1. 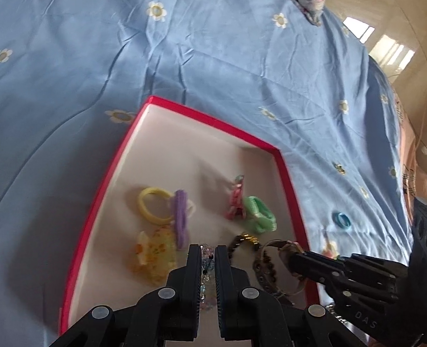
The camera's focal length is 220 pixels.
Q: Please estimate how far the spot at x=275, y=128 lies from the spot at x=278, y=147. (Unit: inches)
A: About 2.9 inches
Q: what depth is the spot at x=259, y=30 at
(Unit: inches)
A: About 17.7 inches
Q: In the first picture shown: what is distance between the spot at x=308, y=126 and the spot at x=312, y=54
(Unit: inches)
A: About 9.1 inches
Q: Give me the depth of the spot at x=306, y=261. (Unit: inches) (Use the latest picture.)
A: About 6.7 inches
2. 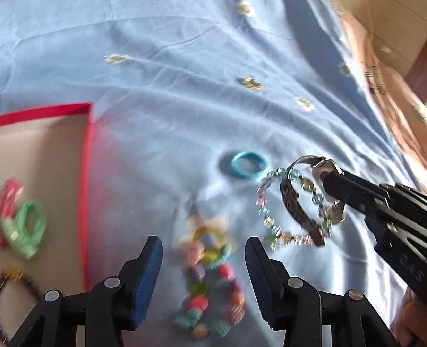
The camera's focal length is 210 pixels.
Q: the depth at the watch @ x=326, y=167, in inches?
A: About 5.5 inches
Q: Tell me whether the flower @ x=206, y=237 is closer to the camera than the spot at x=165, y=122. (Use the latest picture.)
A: Yes
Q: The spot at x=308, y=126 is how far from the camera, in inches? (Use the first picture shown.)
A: About 20.2 inches
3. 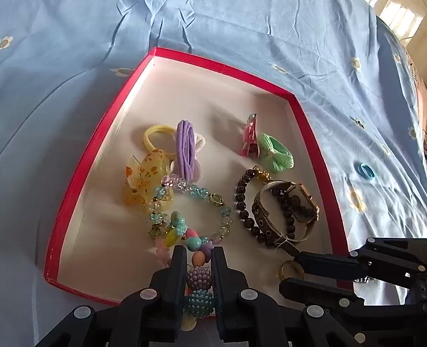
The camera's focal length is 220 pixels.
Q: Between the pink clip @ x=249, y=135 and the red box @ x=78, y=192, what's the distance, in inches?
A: About 6.3 inches
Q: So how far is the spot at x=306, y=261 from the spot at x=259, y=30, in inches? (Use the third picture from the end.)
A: About 20.5 inches
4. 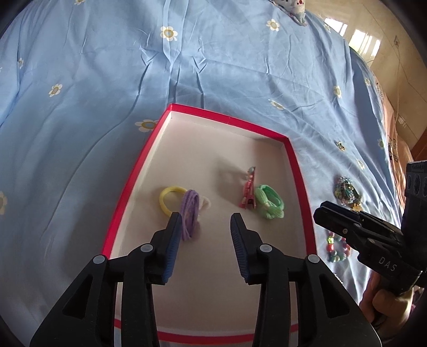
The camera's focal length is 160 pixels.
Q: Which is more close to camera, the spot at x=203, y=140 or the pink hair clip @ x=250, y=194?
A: The pink hair clip @ x=250, y=194
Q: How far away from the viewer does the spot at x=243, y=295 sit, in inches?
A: About 5.1 inches
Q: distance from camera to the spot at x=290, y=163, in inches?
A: About 9.4 inches
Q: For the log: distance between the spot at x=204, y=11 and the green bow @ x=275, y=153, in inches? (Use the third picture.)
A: About 15.0 inches
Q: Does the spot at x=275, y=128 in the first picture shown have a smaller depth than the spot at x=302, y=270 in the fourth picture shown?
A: No
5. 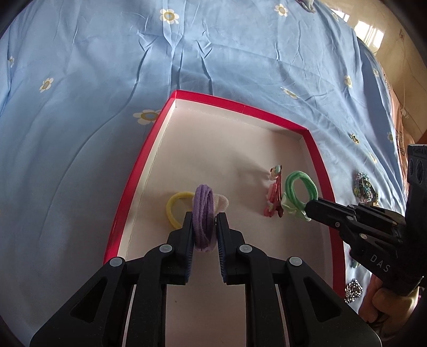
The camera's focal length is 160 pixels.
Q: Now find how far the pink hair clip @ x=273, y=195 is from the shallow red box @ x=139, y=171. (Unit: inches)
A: About 5.0 inches
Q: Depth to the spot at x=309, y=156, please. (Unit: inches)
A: About 8.1 inches
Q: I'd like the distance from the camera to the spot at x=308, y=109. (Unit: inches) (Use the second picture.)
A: About 13.9 inches
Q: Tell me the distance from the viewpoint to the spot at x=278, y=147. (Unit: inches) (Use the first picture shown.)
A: About 14.1 inches
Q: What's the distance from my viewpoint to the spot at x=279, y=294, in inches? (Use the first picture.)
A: About 6.5 inches
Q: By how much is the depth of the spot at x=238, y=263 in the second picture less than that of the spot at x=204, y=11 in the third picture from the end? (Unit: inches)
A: 8.7 inches
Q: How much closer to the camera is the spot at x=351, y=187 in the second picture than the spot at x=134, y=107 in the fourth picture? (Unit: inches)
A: 5.9 inches
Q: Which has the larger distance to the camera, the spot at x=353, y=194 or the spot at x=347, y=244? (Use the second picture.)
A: The spot at x=347, y=244
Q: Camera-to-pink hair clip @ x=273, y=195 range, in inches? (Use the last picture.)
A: About 6.0 inches
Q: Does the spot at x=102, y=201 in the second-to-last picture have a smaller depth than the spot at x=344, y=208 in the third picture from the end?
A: Yes
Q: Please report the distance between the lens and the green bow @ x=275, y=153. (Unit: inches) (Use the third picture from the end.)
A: About 8.0 inches
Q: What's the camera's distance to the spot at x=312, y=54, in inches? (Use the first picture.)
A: About 20.1 inches
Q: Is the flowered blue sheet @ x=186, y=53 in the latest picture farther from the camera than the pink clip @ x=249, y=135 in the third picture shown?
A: Yes
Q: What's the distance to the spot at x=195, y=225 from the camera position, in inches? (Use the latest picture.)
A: About 4.1 inches
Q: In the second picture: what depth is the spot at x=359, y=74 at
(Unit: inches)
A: About 19.9 inches
